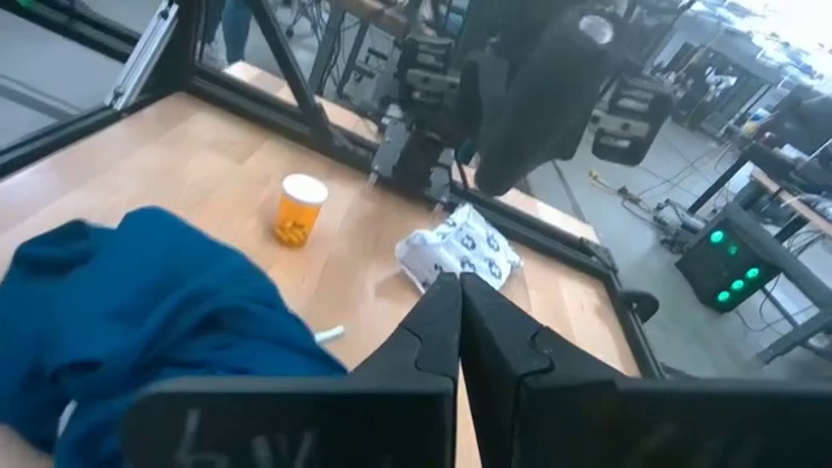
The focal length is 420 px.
1. What is the remaining forward travel for the fingers to reach the dark-blue cloth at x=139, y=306?
Roughly 11.4 cm ahead of the tips.
2. Move the jaws to point at the dark-blue cloth: how far each way?
16.7 cm to the left and 6.8 cm down.
